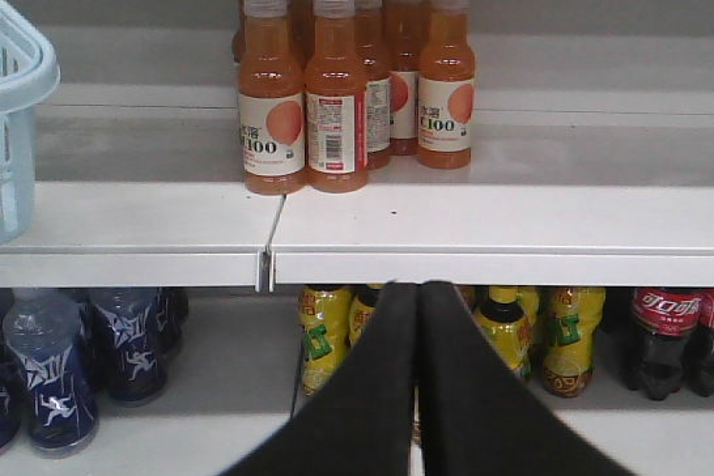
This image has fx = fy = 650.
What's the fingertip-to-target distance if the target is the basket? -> about 37.5 centimetres
